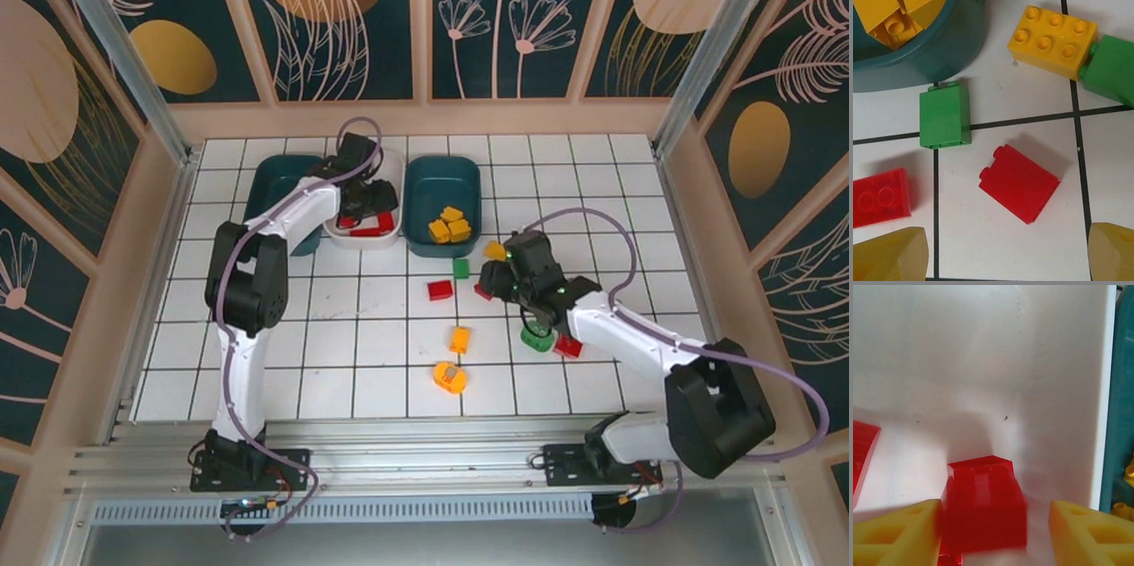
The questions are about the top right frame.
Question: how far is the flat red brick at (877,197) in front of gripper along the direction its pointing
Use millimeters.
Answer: About 90 mm

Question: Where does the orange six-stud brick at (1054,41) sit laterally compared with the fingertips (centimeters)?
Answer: Right 3.1 cm

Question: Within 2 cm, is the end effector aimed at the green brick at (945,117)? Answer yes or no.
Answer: No

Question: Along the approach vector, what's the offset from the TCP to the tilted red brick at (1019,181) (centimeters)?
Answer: About 7.8 cm

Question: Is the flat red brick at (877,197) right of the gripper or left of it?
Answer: Left

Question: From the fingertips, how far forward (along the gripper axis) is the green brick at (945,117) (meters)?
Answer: About 0.116 m

